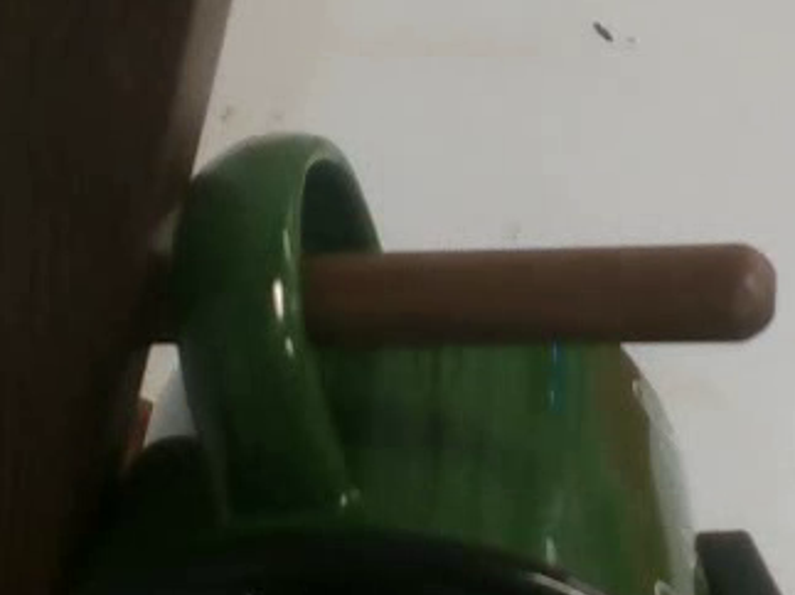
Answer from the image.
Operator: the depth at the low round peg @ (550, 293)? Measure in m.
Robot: 0.140 meters
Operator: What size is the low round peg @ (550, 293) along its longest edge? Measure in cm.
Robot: 4.5 centimeters
